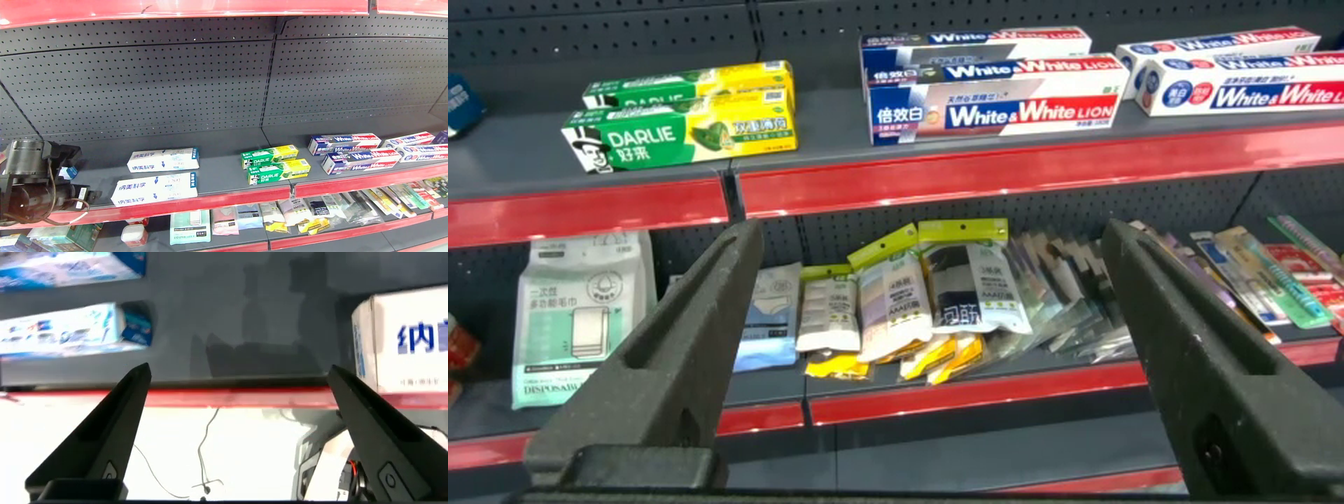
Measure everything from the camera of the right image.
Operator: How broad is the green boxes seen at (687,127)? Tell me briefly.
Robot: I'd estimate 2.0 in.
Operator: real length of the green boxes seen at (687,127)? Tell me briefly.
Robot: Roughly 7.3 in.
